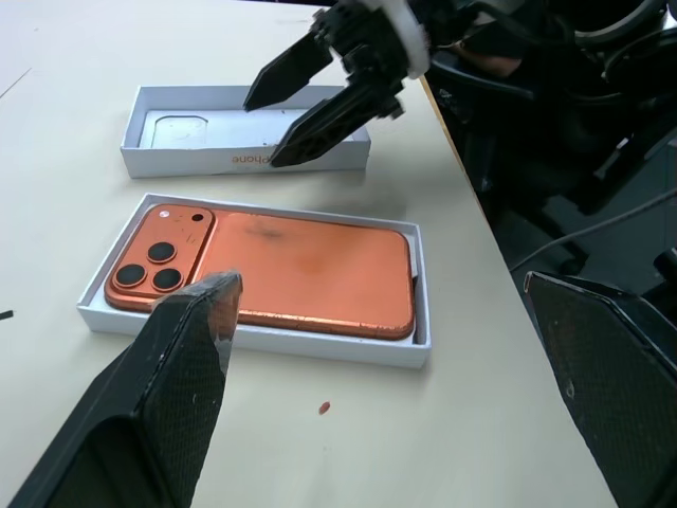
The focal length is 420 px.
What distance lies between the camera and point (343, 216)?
0.889ft

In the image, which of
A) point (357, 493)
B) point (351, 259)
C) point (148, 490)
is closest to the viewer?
point (148, 490)

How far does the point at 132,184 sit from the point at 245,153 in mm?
81

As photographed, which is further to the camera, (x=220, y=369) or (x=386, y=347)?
(x=386, y=347)

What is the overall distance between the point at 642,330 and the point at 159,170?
0.30 metres

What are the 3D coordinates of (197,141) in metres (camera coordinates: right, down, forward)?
(-0.112, -0.092, 0.329)

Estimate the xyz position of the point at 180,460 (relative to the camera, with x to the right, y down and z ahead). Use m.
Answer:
(-0.025, 0.033, 0.066)

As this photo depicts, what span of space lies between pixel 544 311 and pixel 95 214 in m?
0.27

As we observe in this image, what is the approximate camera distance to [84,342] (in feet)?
0.68

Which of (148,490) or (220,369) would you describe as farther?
(220,369)

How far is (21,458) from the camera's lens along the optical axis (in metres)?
0.17

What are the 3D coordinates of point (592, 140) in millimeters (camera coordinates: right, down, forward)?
(548, -253, 892)

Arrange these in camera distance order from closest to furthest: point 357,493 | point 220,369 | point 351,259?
1. point 220,369
2. point 357,493
3. point 351,259

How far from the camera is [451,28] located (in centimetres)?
23.8

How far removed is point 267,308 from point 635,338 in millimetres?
172

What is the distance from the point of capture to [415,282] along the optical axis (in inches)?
9.86

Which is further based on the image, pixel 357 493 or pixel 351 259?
pixel 351 259

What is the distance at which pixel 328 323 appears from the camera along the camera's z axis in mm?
213

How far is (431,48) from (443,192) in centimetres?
11.2

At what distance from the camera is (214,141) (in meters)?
0.33

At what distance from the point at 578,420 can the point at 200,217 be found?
0.23m

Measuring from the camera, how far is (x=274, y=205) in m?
0.29

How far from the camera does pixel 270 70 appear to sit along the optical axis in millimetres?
275
